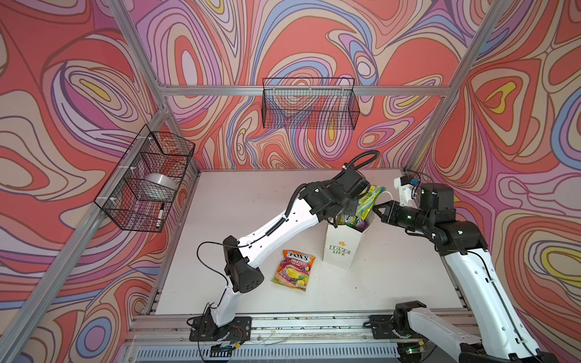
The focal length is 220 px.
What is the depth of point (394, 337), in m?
0.728
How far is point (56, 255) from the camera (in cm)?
52.2
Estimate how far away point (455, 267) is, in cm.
45.5
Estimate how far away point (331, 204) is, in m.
0.485
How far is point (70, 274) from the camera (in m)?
0.525
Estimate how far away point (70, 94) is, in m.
0.560
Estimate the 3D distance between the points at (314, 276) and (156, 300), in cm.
59.6
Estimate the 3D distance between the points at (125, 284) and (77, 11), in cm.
80.2
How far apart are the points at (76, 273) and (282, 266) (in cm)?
59.7
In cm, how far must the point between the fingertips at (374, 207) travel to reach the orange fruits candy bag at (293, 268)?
37.9
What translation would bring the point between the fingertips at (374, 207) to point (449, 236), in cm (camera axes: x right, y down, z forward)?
6.2, 4.1, -25.4
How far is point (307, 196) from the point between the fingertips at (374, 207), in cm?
31.0
